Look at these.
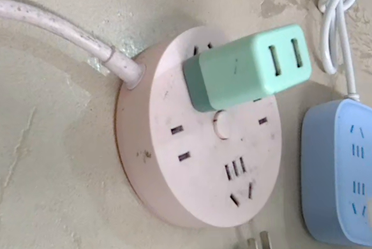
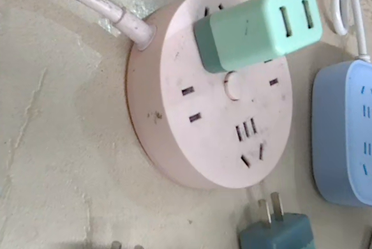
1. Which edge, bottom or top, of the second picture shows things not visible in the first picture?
Bottom.
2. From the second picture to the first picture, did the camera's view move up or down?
Up.
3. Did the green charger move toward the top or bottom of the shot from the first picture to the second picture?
Top.
